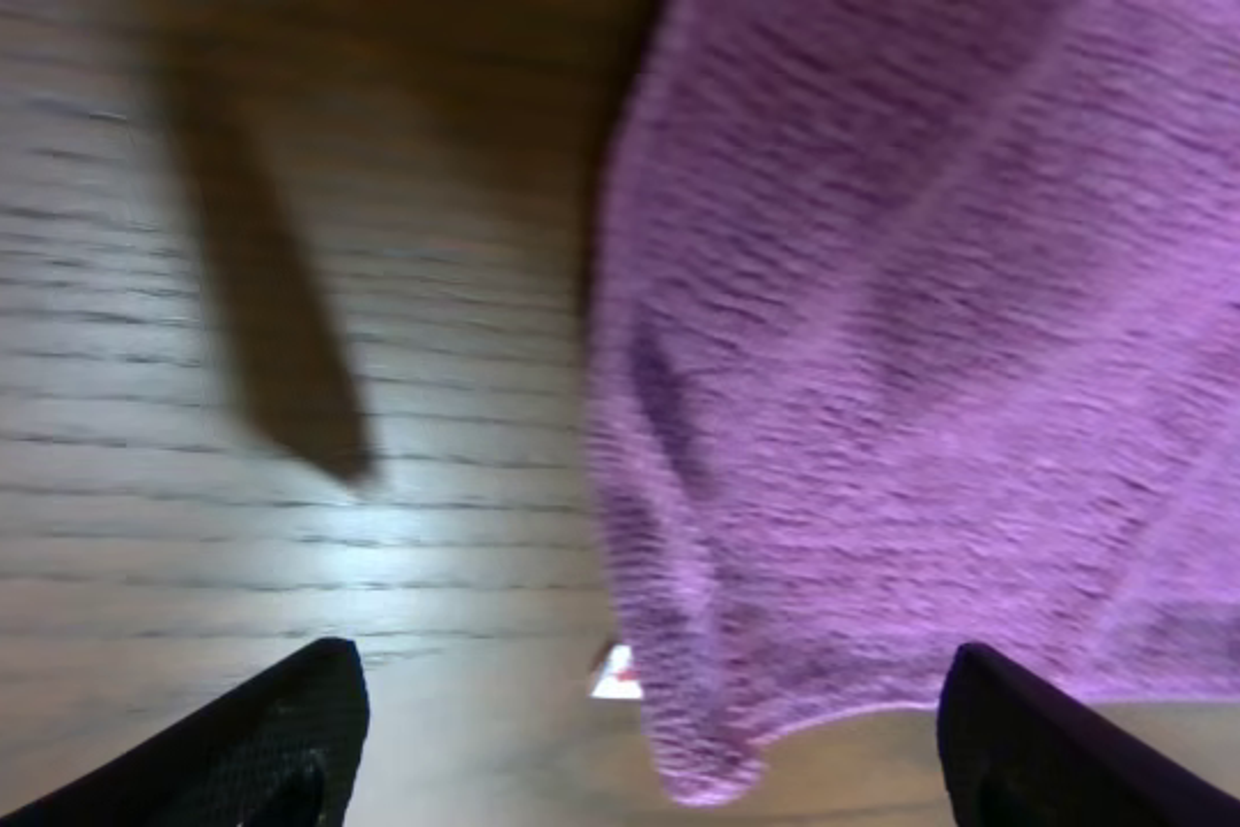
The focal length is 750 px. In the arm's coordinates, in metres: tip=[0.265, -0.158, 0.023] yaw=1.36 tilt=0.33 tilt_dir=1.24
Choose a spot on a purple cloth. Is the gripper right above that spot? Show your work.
Purple cloth: pixel (986, 368)
Spot straight below the gripper: (574, 521)
Gap right in the image ≈ 0.071 m
Gap up in the image ≈ 0.022 m
Image right, in the arm's axes = (cos(yaw), sin(yaw)) = (cos(1.36), sin(1.36)) = (0.209, 0.978)
Image up, in the arm's axes = (-sin(yaw), cos(yaw)) = (-0.978, 0.209)
Move = gap right × image right + gap up × image up = 0.071 × (0.209, 0.978) + 0.022 × (-0.978, 0.209) = (-0.007, 0.074) m
New position = tip + move = (0.265, -0.158) + (-0.007, 0.074) = (0.258, -0.084) m
Distance to move = √((-0.007)² + 0.074²) = 0.074 m
Lined up (within 0.02 m)? 0.074 ≥ 0.02, so no
